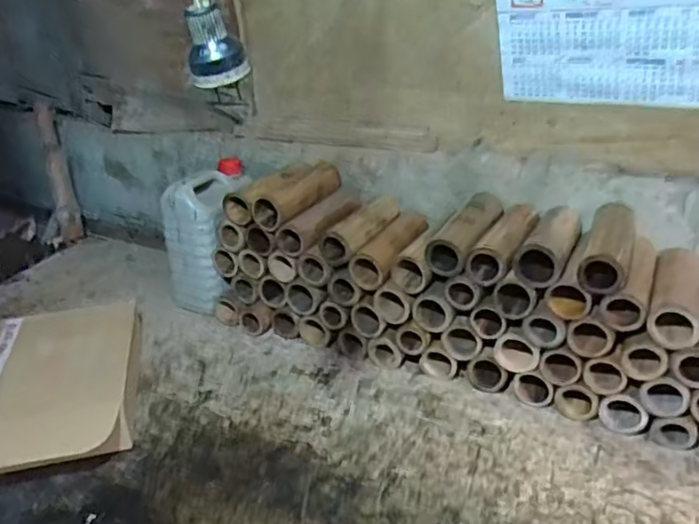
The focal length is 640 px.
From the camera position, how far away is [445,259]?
85.6 cm

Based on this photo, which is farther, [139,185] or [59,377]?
[139,185]

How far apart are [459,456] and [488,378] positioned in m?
0.14

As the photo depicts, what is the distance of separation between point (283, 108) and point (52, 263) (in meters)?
0.59

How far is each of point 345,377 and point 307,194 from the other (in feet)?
0.94

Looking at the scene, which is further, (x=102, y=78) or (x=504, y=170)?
(x=102, y=78)

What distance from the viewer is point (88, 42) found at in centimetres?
123.6

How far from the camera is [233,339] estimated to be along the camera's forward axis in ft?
3.41

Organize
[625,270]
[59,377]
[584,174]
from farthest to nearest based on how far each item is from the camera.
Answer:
[584,174]
[59,377]
[625,270]

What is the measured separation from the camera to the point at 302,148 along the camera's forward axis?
3.751 ft

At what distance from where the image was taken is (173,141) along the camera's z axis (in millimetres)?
1250

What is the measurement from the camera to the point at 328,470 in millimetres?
783

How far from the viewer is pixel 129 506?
2.456 ft

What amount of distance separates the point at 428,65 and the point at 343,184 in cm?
23.3

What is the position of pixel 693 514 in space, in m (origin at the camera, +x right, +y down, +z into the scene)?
(0.379, 0.279, 0.715)

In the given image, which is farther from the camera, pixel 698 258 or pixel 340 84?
pixel 340 84

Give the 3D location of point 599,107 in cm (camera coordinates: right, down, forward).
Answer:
(34.7, -21.4, 89.5)

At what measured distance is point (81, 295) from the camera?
3.904 feet

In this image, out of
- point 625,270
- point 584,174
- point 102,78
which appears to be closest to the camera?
point 625,270

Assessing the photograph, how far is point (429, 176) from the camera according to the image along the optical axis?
103.1cm

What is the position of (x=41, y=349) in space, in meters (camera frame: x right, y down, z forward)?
(-0.428, 0.122, 0.869)

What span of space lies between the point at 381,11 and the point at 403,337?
0.50m

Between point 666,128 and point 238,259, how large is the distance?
65.4 cm
